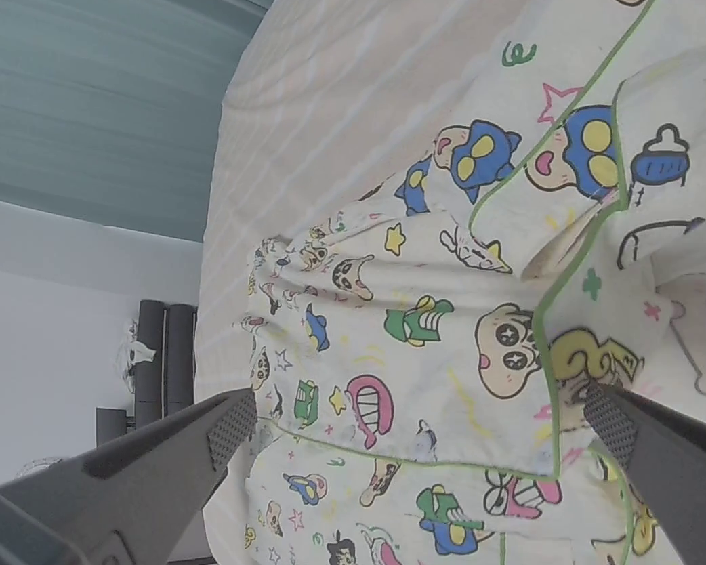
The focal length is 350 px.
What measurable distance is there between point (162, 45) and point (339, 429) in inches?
59.24

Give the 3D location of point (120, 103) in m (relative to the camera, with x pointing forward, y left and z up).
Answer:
(1.300, 1.070, 0.736)

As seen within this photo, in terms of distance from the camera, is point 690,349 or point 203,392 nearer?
point 690,349

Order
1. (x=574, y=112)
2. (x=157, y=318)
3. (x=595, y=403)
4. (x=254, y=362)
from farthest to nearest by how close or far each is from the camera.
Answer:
1. (x=157, y=318)
2. (x=254, y=362)
3. (x=574, y=112)
4. (x=595, y=403)

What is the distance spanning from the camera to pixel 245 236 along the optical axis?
57.8cm

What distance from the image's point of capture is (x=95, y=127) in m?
1.386

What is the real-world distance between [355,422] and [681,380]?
208 mm

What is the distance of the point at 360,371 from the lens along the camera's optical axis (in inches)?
9.95

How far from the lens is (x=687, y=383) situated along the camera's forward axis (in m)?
0.091

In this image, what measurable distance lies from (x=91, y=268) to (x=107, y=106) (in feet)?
3.373

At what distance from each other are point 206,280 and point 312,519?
66.5cm

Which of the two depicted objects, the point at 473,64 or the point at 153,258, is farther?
the point at 153,258

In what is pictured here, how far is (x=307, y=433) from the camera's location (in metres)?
0.311

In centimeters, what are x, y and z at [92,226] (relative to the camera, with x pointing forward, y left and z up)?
(196.5, 165.9, 28.4)

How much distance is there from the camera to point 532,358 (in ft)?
0.478

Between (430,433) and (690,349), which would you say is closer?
(690,349)

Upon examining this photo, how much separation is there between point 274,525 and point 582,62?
0.484 m

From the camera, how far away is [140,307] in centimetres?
200.9

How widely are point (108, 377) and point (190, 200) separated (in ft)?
3.833

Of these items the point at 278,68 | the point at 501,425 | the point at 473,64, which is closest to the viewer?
the point at 501,425

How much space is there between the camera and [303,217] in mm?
382

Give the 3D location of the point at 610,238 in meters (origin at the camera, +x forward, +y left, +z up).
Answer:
(0.106, -0.094, 0.013)

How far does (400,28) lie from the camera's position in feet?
0.878
